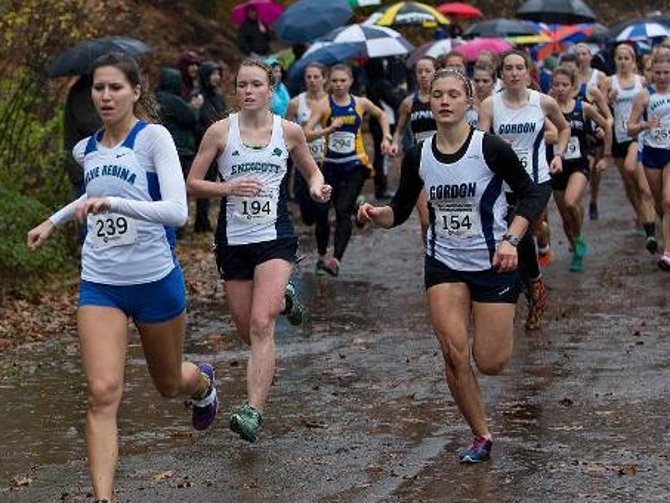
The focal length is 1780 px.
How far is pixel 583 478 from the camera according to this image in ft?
26.3

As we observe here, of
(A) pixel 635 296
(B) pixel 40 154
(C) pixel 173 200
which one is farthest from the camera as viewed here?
(B) pixel 40 154

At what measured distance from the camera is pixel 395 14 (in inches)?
1230

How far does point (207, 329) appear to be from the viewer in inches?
528

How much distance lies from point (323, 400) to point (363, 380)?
2.14 ft

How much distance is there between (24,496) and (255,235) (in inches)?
81.8

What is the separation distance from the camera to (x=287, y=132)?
31.9 feet

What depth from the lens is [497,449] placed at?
344 inches

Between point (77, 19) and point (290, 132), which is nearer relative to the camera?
point (290, 132)

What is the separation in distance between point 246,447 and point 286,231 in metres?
1.26

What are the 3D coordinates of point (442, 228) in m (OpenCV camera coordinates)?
(0.52, -0.11, 8.58)

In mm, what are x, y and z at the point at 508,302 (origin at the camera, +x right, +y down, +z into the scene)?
(827, 244, 8531)

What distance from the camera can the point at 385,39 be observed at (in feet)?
79.5

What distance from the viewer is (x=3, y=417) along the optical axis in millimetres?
10156

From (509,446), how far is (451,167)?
1428 millimetres

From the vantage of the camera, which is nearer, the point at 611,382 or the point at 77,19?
the point at 611,382

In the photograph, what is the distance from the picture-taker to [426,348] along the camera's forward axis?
474 inches

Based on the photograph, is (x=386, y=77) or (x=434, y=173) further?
(x=386, y=77)

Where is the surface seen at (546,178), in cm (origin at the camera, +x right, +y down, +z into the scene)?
(153, -53, 1287)

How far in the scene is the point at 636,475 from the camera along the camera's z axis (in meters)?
8.02

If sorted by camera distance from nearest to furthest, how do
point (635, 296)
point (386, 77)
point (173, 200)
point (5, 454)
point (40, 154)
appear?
point (173, 200)
point (5, 454)
point (635, 296)
point (40, 154)
point (386, 77)

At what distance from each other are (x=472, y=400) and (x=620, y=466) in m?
0.77

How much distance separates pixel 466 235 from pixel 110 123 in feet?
6.34
